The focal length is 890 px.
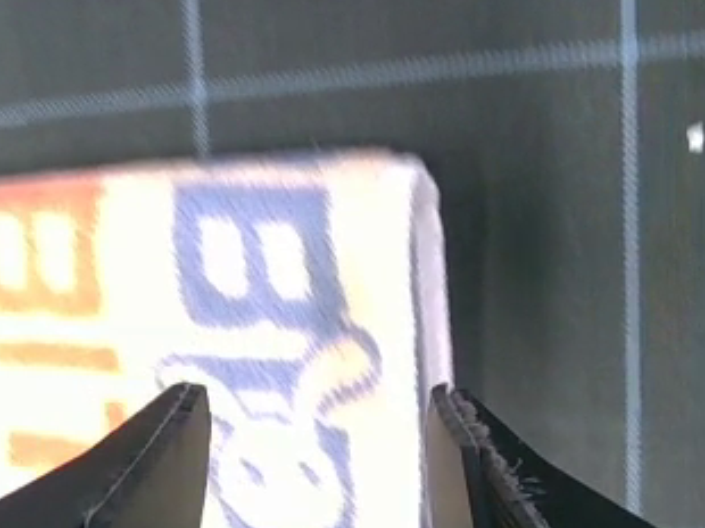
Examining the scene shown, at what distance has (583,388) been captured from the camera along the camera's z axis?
0.672 ft

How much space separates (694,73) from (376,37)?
7.1 cm

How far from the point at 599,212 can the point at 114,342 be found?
119mm

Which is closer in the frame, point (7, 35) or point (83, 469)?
point (83, 469)

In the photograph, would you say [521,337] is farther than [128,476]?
Yes

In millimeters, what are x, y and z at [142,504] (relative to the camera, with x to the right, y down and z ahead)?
(-23, 26, 94)

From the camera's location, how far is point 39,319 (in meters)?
0.22

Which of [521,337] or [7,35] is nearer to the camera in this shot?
[521,337]

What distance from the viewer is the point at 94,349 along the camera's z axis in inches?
8.70

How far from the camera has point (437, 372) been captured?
205mm

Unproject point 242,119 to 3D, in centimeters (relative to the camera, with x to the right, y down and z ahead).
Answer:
(-2.8, -3.6, 22.5)

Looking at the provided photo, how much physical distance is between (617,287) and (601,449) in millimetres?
38

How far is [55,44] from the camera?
240mm

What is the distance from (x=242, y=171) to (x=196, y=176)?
11 millimetres

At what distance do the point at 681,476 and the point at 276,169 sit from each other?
0.376 feet

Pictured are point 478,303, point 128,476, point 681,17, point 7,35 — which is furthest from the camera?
point 7,35

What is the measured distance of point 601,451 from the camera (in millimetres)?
205

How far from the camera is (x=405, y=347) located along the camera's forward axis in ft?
0.64

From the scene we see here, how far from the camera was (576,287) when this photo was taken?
203 millimetres

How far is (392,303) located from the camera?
0.634 feet

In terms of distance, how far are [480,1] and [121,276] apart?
4.12 inches

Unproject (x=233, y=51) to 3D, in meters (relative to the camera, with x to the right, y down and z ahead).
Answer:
(-0.030, -0.053, 0.224)

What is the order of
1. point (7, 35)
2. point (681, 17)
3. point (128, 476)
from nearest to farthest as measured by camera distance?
1. point (128, 476)
2. point (681, 17)
3. point (7, 35)
